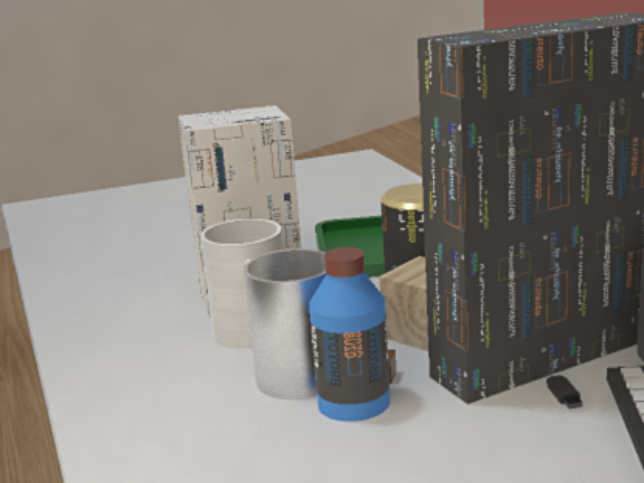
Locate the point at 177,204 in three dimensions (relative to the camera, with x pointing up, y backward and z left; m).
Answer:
(0.049, -1.330, 0.191)

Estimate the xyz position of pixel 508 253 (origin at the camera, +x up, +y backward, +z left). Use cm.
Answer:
(-0.9, -74.0, -14.3)

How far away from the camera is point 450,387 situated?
0.783 metres

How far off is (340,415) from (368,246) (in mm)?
385

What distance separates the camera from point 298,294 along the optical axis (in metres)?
0.766

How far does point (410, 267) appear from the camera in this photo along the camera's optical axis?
34.96 inches

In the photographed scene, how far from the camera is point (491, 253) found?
28.84 inches

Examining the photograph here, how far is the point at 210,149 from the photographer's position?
91.4cm

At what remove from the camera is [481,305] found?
2.436 feet

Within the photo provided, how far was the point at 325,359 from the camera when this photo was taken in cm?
74.6

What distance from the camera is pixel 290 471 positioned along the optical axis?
0.699m

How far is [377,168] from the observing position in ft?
4.704

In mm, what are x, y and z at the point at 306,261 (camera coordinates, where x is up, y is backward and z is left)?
(-17, -831, 13)
